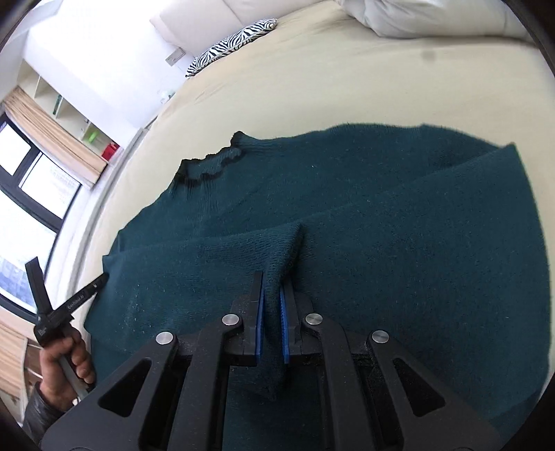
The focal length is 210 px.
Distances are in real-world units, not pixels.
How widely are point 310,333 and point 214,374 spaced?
0.037 meters

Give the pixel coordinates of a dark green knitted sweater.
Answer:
[347,194]

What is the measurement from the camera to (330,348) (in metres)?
0.060

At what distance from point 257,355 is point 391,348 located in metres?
0.046

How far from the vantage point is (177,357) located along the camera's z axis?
0.060m

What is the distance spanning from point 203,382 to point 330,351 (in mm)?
40

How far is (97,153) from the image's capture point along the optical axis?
70.81 inches

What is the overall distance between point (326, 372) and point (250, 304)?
0.155 feet

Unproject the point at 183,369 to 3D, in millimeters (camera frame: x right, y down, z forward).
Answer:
(-32, 50, 60)

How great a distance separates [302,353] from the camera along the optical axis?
0.063 metres

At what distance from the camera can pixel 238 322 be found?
0.075 meters

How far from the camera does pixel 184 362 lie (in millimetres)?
61

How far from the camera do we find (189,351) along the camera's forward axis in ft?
0.207

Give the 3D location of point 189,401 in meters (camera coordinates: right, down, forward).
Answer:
(-0.021, 0.044, 0.039)

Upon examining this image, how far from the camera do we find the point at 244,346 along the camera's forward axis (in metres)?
0.068
